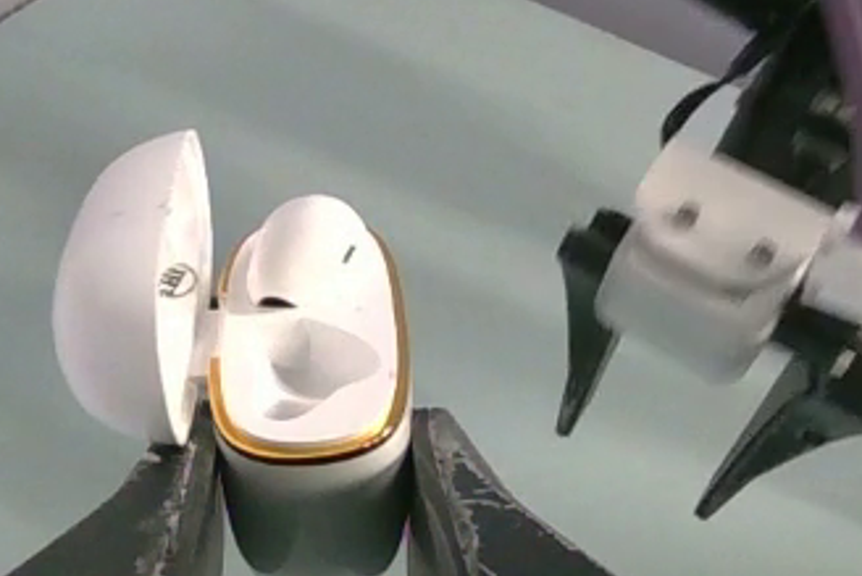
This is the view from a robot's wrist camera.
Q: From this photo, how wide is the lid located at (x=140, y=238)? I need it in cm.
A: 1.7
